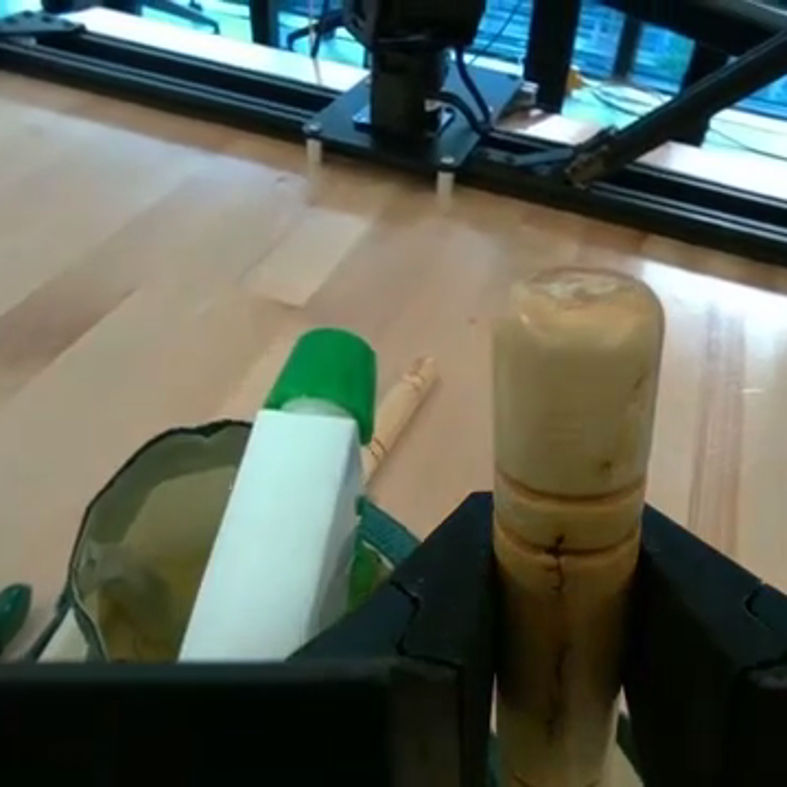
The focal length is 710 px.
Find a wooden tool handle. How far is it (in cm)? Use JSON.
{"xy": [576, 359], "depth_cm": 6.6}
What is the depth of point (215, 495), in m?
0.126
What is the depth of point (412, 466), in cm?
34.0
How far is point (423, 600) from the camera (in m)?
0.070
